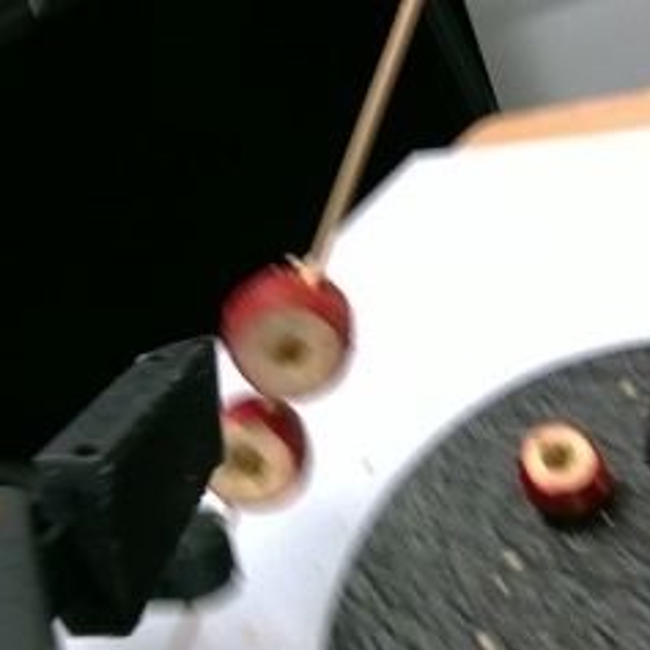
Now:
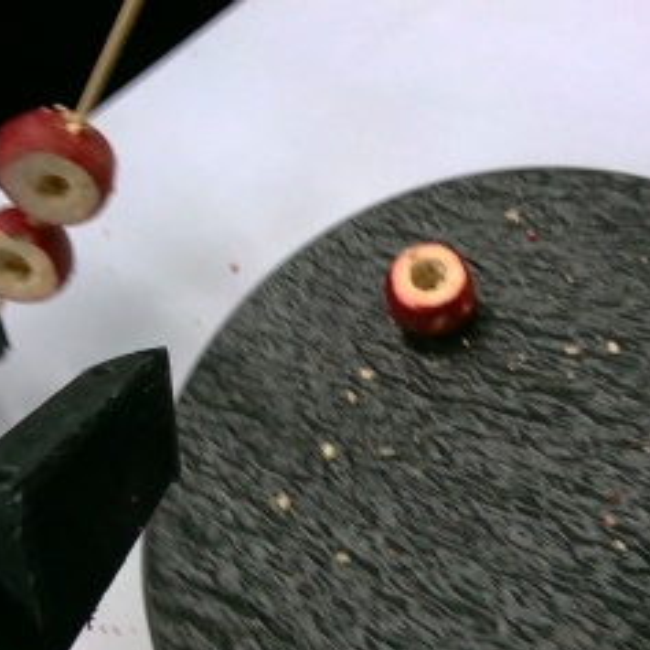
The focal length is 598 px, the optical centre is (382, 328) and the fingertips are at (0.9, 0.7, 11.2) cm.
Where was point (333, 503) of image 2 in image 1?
out of view
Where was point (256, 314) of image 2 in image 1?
[398, 510]
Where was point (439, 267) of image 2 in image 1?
[568, 448]
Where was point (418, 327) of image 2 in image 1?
[557, 511]
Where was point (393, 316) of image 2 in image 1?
[531, 500]
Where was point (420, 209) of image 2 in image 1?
[537, 392]
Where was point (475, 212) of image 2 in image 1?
[591, 390]
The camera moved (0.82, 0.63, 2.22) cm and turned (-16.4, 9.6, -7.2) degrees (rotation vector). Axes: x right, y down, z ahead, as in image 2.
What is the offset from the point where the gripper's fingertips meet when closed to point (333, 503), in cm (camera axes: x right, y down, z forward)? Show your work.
Match in image 1: out of view, so can't triangulate
Depth by eye ≈ 18.1 cm
Right of the camera = (x − centre x) × depth ÷ focal length = (333 − 382) × 18.1 ÷ 598 = -1.5 cm
Down from the camera = (y − centre y) × depth ÷ focal length = (503 − 328) × 18.1 ÷ 598 = 5.3 cm
Offset = (right, down, depth) − fingertips = (-1.5, 5.3, 18.1) − (0.9, 0.7, 11.2) = (-2.4, 4.6, 6.9) cm
Would the fingertips close on that exact spot? no
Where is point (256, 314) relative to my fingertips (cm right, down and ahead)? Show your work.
Match in image 1: (398, 510)
Lens distortion: small
Without the rotation = (398, 510) rotated by (16.4, -9.6, 7.2) degrees = (287, 329)
Parallax in x = 287 − 256 = 31 px
Pixels from centre = 287 − 382 = -95 px
Depth = (focal length × move right − pixels from centre × move ahead) ÷ parallax = (598 × 0.82 − (-95) × 2.22) ÷ 31 = (490.36 − (-210.9)) ÷ 31 = 701.26 ÷ 31 = 22.6 cm
Right of the camera = (x − centre x) × depth ÷ focal length = (256 − 382) × 22.6 ÷ 598 = -4.8 cm
Down from the camera = (y − centre y) × depth ÷ focal length = (314 − 328) × 22.6 ÷ 598 = -0.5 cm
Offset = (right, down, depth) − fingertips = (-4.8, -0.5, 22.6) − (0.9, 0.7, 11.2) = (-5.7, -1.2, 11.4) cm
Would the fingertips close on that exact spot? no
